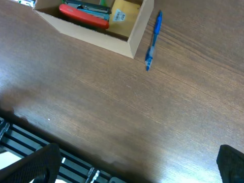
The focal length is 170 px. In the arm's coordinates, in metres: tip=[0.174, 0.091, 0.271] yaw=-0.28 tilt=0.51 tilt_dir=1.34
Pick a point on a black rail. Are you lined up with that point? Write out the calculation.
Black rail: at (9, 137)
Going straight down, the gripper lands at: (144, 116)
Error right in the picture: about -0.302 m
Error up in the picture: about -0.049 m
Picture right, in the arm's axes = (cos(yaw), sin(yaw)) = (cos(-0.28), sin(-0.28)) = (0.961, -0.276)
Picture up, in the arm's axes = (-sin(yaw), cos(yaw)) = (0.276, 0.961)
Move = error right * picture right + error up * picture up = -0.302 * (0.961, -0.276) + (-0.049) * (0.276, 0.961) = (-0.304, 0.036) m
Goal = tip + move = (0.174, 0.091) + (-0.304, 0.036) = (-0.130, 0.127) m
Distance to move = sqrt((-0.304)^2 + 0.036^2) = 0.306 m
Lined up (within 0.02 m)? 0.306 >= 0.02, so no
